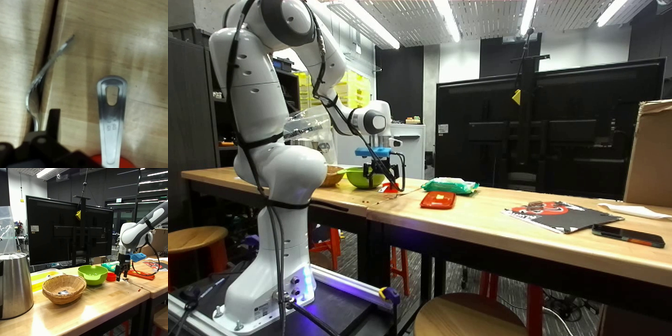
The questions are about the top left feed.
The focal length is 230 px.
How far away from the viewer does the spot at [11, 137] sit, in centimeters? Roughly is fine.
20 cm.
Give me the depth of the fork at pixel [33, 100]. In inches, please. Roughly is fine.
7 in.
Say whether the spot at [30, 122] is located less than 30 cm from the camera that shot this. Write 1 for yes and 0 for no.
1
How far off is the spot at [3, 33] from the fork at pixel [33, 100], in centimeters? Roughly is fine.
5 cm.
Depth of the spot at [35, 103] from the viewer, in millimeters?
184 mm.
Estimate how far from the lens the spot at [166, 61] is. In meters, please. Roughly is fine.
0.17 m.
